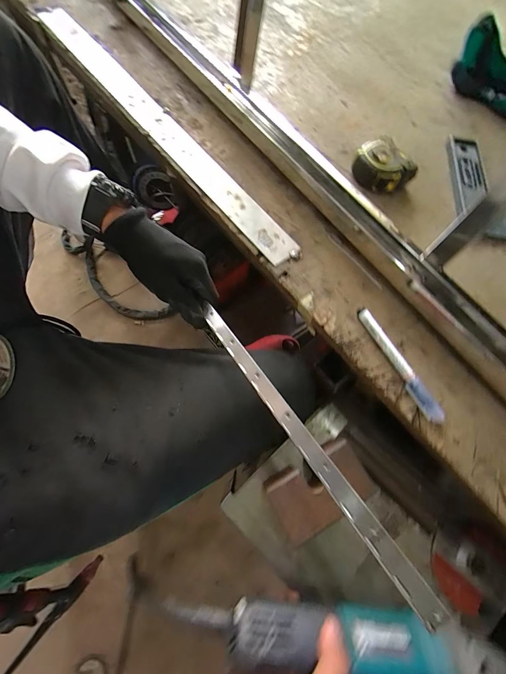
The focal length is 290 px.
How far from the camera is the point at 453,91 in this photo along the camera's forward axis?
0.540 m

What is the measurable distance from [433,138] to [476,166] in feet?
0.284

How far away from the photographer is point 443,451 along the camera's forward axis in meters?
0.288

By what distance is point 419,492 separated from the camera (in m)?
0.360

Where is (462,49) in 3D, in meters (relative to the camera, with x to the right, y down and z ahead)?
(0.376, -0.515, 0.523)

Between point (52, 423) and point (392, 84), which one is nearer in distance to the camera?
point (52, 423)

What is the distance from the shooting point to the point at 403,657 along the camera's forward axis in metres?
0.264

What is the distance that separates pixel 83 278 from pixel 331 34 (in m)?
1.098

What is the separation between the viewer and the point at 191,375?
323 mm

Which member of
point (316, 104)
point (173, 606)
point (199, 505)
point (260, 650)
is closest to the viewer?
point (260, 650)

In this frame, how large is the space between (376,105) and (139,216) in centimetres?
44.9

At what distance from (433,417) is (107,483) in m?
0.318

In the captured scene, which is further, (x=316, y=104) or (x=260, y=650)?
(x=316, y=104)

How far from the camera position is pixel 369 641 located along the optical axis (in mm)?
265

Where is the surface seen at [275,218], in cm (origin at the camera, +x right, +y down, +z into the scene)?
(3.0, -15.8, 38.9)

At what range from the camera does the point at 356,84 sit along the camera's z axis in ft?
1.667

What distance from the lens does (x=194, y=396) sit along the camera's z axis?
31.1 cm

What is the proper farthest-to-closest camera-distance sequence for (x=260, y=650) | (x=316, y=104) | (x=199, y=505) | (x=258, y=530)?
1. (x=199, y=505)
2. (x=316, y=104)
3. (x=258, y=530)
4. (x=260, y=650)

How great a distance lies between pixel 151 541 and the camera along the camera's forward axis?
87.5 cm

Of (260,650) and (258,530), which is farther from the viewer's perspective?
(258,530)

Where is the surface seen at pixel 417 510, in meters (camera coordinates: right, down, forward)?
(0.199, 0.211, 0.355)

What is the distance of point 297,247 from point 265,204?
79 millimetres

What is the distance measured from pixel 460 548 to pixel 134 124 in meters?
0.731
